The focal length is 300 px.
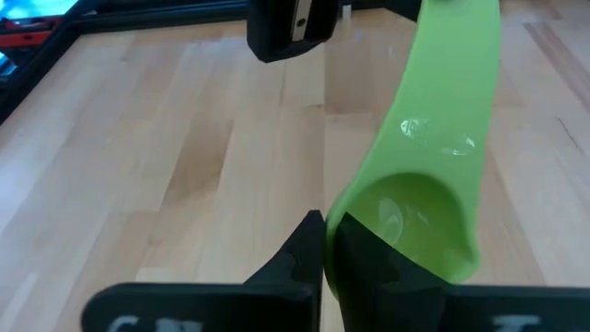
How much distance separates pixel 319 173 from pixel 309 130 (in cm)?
5.3

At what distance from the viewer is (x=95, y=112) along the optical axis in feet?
1.147

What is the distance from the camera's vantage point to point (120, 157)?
0.991 feet

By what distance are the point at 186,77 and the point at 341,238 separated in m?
0.345

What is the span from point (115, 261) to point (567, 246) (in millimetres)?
326

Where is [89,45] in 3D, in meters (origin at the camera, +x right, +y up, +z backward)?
(-0.308, 0.180, -0.449)

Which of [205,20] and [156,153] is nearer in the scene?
[156,153]

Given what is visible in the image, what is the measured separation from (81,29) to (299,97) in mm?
399

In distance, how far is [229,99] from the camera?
0.333 metres

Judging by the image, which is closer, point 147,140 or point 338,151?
point 338,151

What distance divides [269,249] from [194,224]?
67mm

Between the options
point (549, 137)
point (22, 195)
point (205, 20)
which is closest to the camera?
point (549, 137)

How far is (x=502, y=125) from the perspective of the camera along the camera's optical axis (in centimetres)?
26.4

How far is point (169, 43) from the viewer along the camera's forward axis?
16.66 inches

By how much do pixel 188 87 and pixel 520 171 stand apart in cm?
34.3

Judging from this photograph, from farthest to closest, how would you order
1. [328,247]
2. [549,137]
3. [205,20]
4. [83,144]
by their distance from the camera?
1. [205,20]
2. [83,144]
3. [549,137]
4. [328,247]

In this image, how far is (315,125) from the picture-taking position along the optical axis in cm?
29.3

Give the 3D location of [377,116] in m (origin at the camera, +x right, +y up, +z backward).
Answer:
(0.080, 0.048, -0.290)

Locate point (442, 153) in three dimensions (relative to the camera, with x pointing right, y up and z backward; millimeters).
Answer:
(47, 4, -96)

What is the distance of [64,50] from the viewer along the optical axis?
0.444 metres

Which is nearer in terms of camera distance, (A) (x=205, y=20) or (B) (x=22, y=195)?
(B) (x=22, y=195)

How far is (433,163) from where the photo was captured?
0.096m

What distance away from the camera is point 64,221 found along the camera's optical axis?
26.3cm
